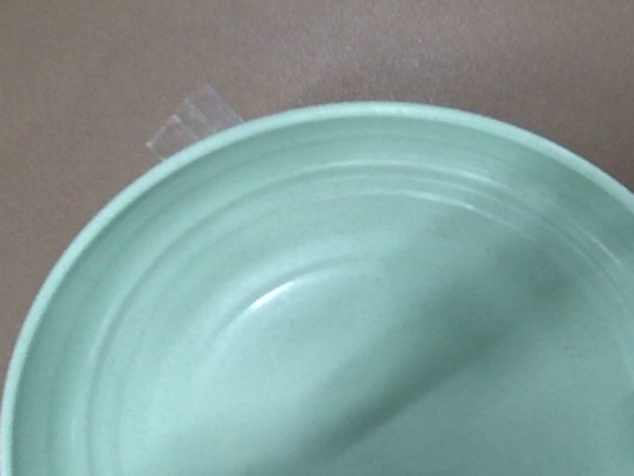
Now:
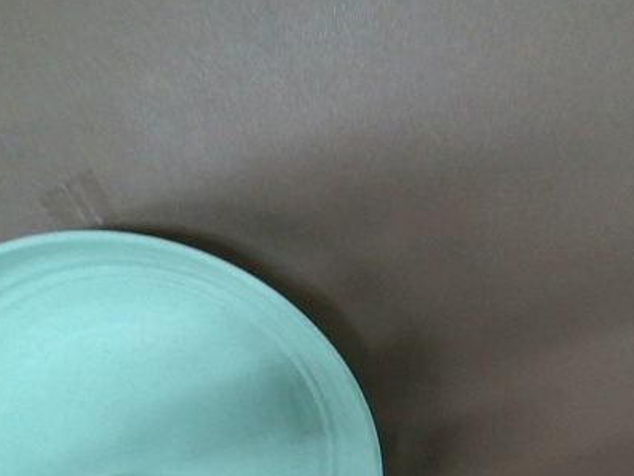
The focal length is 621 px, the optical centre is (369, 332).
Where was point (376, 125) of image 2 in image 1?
out of view
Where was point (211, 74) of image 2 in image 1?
out of view
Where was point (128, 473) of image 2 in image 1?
out of view
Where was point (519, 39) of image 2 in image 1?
out of view
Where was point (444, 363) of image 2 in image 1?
out of view
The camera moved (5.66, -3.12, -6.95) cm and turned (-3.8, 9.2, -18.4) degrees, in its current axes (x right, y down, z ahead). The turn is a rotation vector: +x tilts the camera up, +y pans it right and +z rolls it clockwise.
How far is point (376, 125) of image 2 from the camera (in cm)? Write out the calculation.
Same point in image 1: out of view, so can't triangulate
Depth by eye ≈ 22.6 cm
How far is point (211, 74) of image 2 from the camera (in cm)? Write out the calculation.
Same point in image 1: out of view, so can't triangulate
Depth by eye ≈ 21.7 cm
